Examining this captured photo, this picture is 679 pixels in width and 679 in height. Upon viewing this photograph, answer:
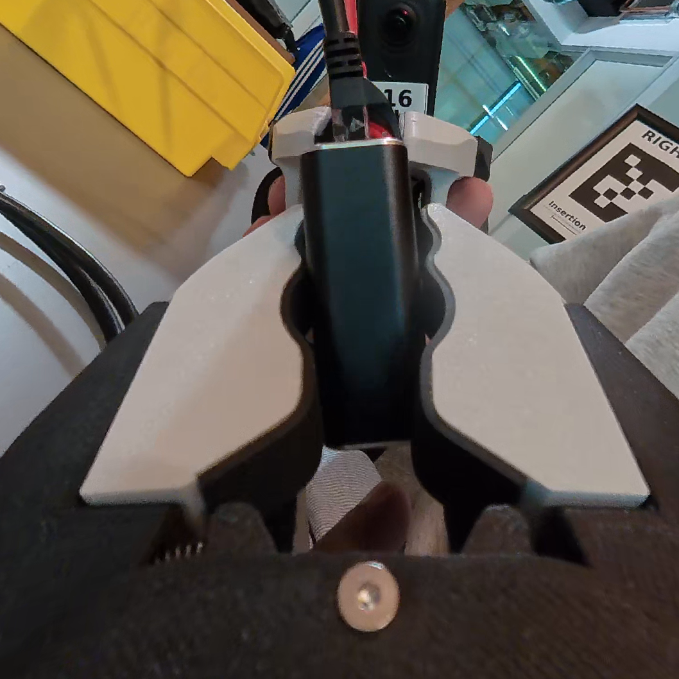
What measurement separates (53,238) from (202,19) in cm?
20.0

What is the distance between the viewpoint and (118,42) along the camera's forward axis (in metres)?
0.31

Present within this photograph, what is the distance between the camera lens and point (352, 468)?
0.866 ft

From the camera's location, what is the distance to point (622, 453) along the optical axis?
6.8 centimetres

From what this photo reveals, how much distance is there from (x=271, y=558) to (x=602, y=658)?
3.2 centimetres

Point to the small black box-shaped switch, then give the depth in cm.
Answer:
[354,295], 9.7 cm

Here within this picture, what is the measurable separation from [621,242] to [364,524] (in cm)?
28.6

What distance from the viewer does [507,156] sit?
12.348 feet

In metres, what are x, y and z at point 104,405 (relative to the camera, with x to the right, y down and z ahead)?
(-0.033, 0.008, 0.080)

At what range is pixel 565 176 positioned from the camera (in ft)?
2.74

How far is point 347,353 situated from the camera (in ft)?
0.32

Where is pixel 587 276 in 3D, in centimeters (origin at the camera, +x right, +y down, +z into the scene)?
(19.3, -5.2, 37.9)

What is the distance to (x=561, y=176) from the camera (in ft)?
2.75

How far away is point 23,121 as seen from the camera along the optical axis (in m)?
0.25
